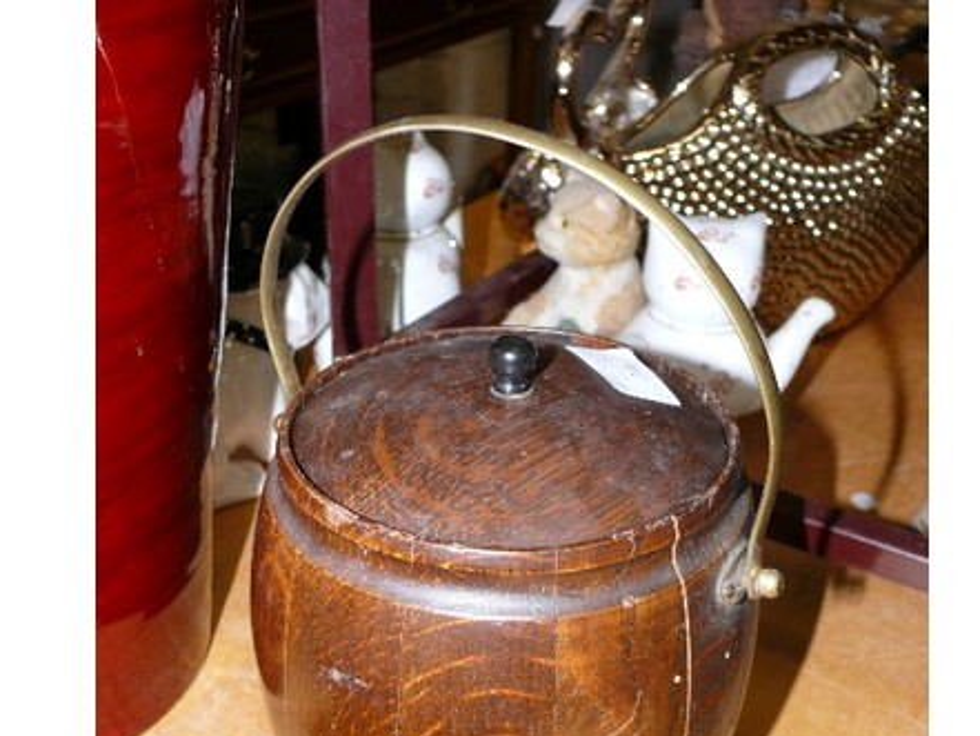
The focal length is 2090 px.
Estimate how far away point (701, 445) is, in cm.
66.3
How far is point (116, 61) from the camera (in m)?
0.653
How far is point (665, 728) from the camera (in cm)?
65.1
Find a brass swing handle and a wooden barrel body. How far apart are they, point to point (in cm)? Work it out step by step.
Brass swing handle: pixel (630, 194), depth ≈ 61.3 cm
Wooden barrel body: pixel (498, 641), depth ≈ 62.1 cm
Difference across the image ≈ 13.7 cm
Depth difference = 62.1 - 61.3 = 0.8 cm
Straight-line distance = √(difference across the image² + depth difference²) = √(13.7² + 0.8²) = 13.7 cm
